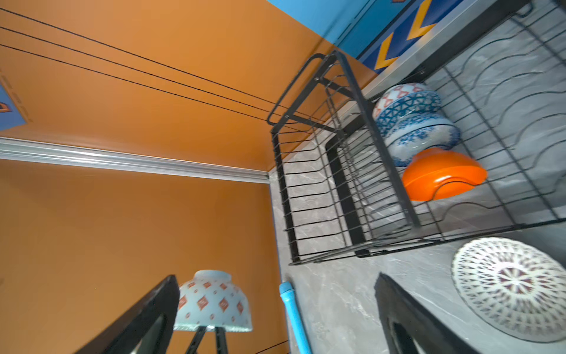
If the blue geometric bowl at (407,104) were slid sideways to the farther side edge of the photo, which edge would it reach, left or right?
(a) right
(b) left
b
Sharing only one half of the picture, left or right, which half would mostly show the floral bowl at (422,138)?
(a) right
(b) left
a
